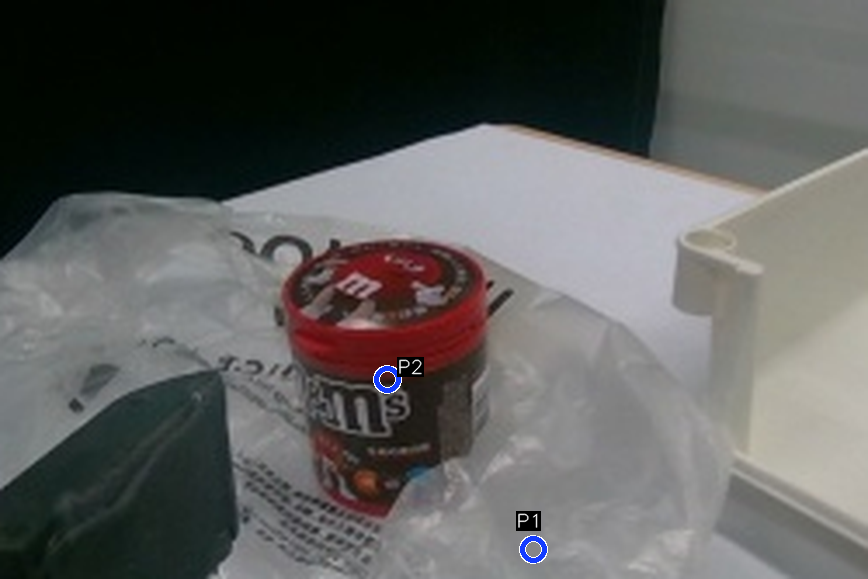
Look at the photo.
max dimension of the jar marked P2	4 inches
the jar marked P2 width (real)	2 inches
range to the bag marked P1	7 inches
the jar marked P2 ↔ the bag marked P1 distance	3 inches
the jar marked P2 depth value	9 inches
